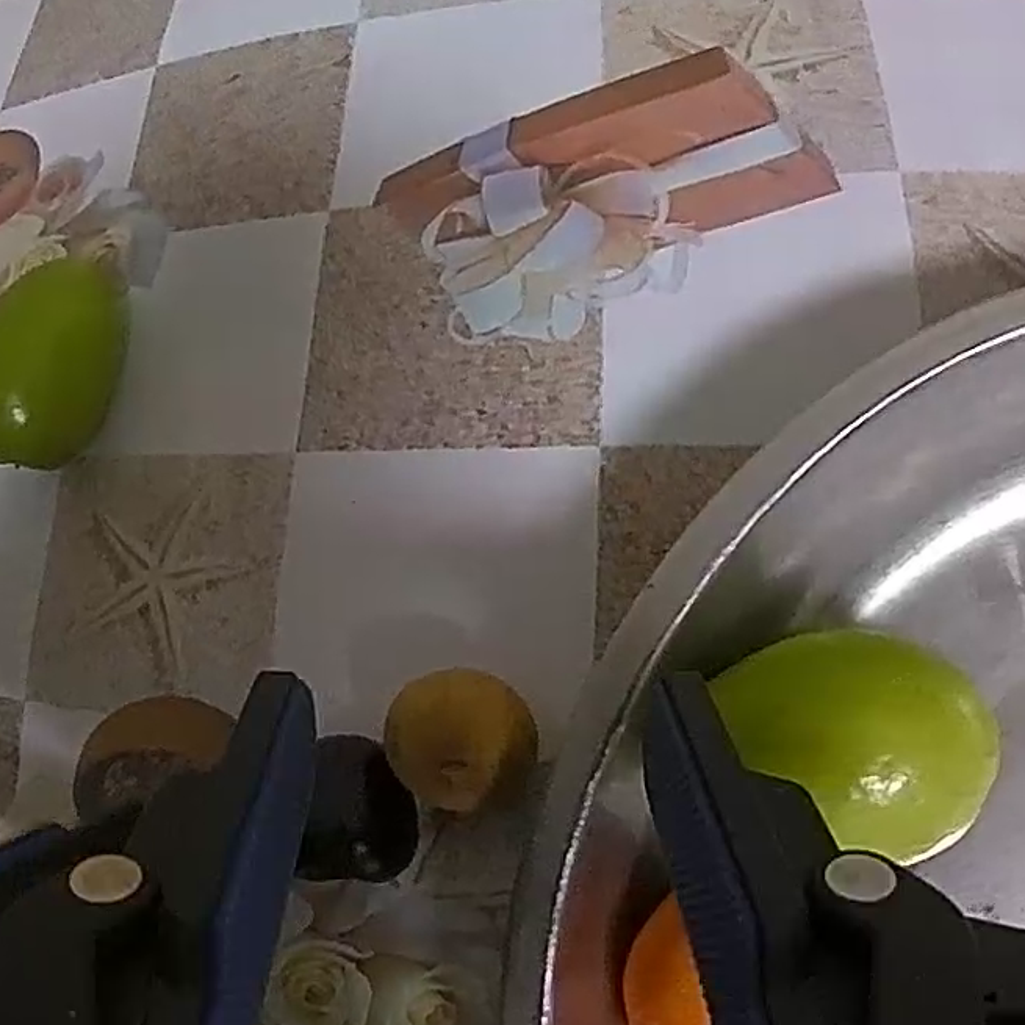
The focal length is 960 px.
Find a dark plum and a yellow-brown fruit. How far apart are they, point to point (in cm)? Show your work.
Dark plum: pixel (356, 823), depth ≈ 15.8 cm
Yellow-brown fruit: pixel (457, 736), depth ≈ 15.7 cm
Gap across the image ≈ 2.5 cm
Depth gap = 15.8 - 15.7 = 0.1 cm
Straight-line distance = √(gap across the image² + depth gap²) = √(2.5² + 0.1²) = 2.5 cm
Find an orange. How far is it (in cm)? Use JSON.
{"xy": [668, 1007], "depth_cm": 12.4}
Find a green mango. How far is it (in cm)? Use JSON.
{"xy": [867, 761], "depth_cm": 12.7}
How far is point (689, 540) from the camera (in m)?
0.147
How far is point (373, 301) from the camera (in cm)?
21.4
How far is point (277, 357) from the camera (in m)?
0.217
